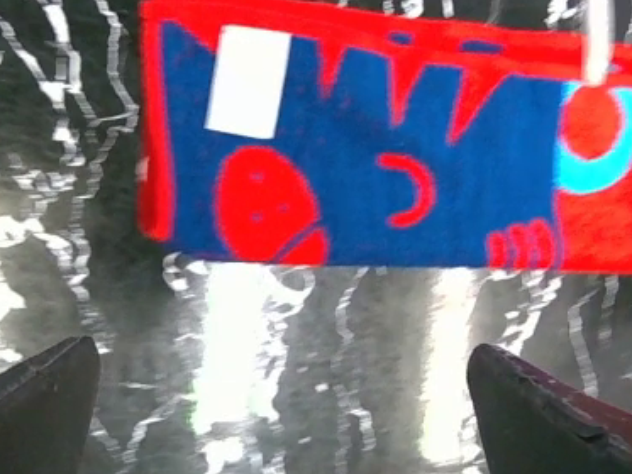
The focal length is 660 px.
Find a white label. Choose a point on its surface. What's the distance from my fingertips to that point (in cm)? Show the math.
Where the fingertips would meet: pixel (283, 352), depth ≈ 14.9 cm
White label: pixel (253, 56), depth ≈ 31.6 cm
Ahead = object depth - fingertip depth = 31.6 - 14.9 = 16.7 cm
Right of the fingertips ≈ -1.7 cm
Down from the fingertips ≈ -12.0 cm
Total distance = √(ahead² + right² + down²) = √(16.7² + (-1.7)² + (-12.0)²) = 20.6 cm
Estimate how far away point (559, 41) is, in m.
0.370
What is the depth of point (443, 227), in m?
0.354
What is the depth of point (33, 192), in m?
0.305
